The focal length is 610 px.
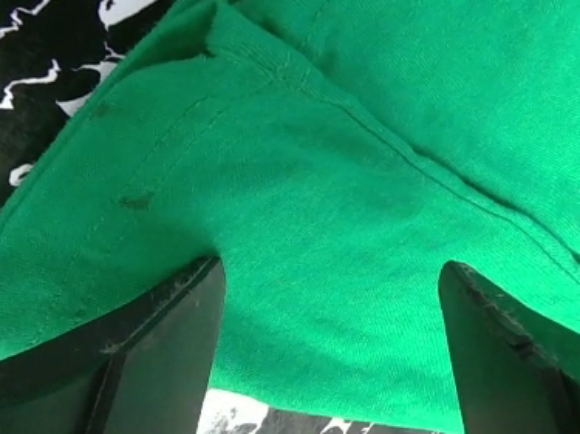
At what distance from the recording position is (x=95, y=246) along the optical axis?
138 mm

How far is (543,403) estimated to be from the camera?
0.078 m

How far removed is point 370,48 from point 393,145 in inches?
1.08

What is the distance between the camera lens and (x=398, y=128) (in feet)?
0.486

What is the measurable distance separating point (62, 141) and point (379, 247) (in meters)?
0.091

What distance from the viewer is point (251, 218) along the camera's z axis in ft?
0.494

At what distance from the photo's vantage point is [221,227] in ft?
0.490

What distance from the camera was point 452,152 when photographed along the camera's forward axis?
0.159 m

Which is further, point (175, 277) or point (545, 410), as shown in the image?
point (175, 277)

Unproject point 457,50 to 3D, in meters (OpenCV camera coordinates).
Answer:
(0.040, -0.040, 0.141)

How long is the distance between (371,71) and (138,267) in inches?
2.83

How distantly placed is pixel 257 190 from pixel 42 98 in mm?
52

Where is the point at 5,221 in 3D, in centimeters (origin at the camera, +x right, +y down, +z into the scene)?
(-5.7, 0.1, 12.5)

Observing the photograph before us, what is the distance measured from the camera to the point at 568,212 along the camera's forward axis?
0.193m

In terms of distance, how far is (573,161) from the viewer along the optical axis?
0.181 metres

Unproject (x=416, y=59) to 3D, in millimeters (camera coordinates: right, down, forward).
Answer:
(30, -37, 138)

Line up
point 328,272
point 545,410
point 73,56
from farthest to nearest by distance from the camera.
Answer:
point 328,272 > point 73,56 > point 545,410

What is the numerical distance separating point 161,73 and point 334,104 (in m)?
0.039

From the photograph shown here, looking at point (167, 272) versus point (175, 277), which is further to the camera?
point (167, 272)

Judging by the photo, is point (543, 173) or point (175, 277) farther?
point (543, 173)

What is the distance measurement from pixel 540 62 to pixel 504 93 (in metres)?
0.012

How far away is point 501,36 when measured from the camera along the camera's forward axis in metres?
0.142

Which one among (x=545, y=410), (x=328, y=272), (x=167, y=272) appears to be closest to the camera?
(x=545, y=410)
